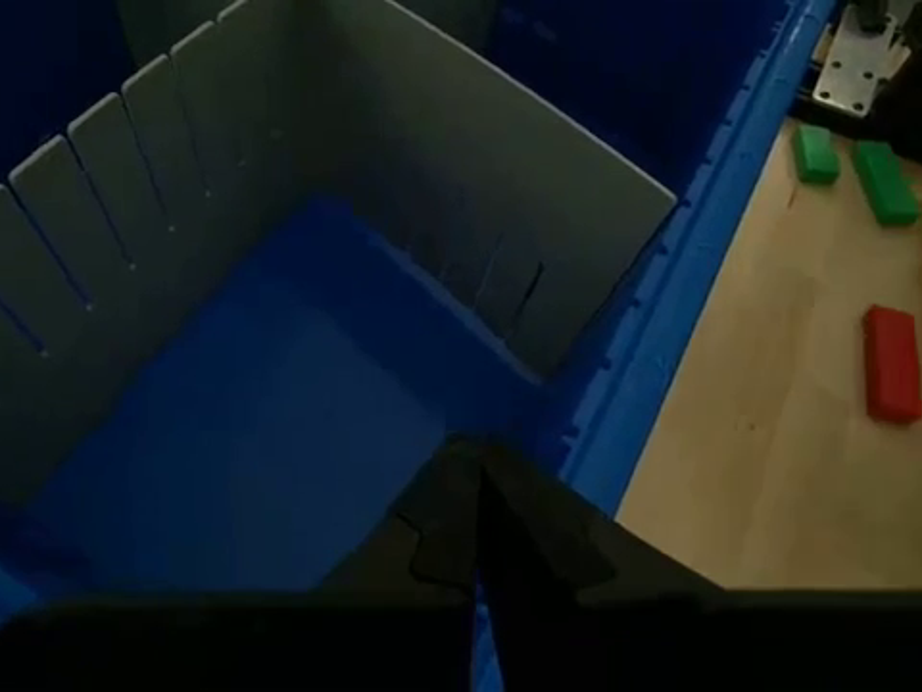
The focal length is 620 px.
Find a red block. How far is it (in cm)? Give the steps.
Position in the image: (890, 352)
Edge pixels: (867, 365), (917, 363)
Span in the image = √((917 - 867)² + (365 - 363)²) = 50 px
Physical span ≈ 3.5 cm
Depth = focal length × physical span / span in the image = 620 × 3.5 / 50 = 43.4 cm
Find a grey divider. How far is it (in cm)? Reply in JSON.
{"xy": [456, 123], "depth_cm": 34.1}
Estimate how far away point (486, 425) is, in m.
0.42
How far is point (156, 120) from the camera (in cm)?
29.9
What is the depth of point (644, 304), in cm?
24.3
